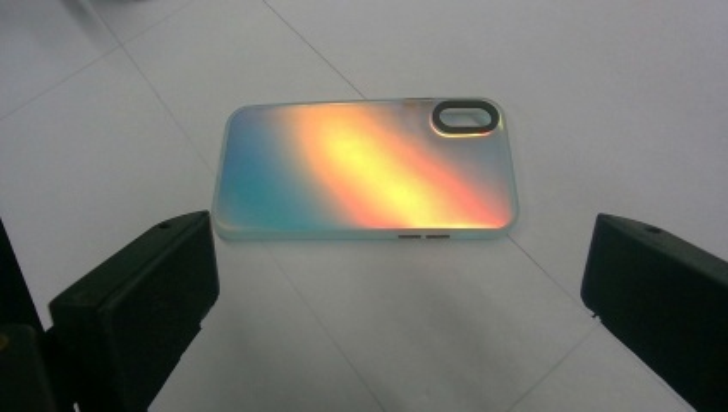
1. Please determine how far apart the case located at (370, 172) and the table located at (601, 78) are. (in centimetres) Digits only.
13.8
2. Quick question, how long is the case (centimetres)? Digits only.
14.6
